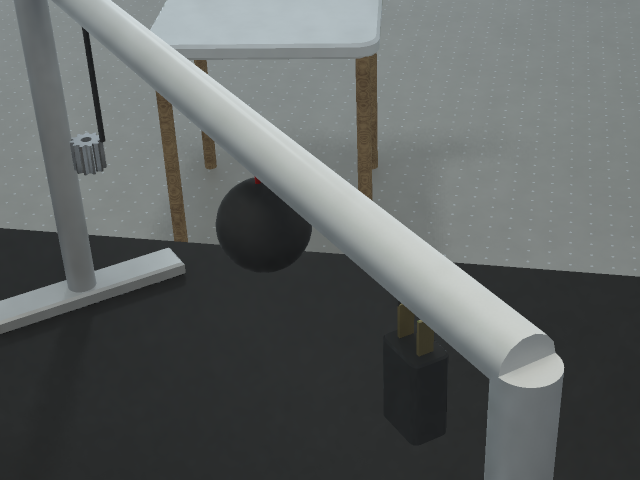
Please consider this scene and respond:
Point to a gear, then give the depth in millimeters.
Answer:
(88, 153), 674 millimeters

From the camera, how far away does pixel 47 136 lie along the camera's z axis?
0.773m

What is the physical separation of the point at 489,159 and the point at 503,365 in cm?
228.2

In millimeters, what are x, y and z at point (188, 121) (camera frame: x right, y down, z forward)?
(-337, -303, 2809)

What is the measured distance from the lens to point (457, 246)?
2250mm

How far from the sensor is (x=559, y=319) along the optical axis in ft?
2.656

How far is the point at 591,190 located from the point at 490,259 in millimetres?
373

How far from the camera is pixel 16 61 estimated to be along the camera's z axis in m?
3.201

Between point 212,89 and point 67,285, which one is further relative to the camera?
point 67,285

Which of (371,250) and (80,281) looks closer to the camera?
(371,250)

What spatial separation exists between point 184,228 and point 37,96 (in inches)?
58.14

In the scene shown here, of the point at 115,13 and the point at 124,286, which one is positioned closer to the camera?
the point at 115,13

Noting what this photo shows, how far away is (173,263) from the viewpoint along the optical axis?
34.34 inches

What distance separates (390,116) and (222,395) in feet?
6.884

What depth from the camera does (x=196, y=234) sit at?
7.642 feet

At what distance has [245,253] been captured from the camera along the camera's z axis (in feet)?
1.546

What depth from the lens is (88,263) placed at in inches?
32.85

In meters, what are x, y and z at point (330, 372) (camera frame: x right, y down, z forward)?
(0.007, 0.093, 0.766)
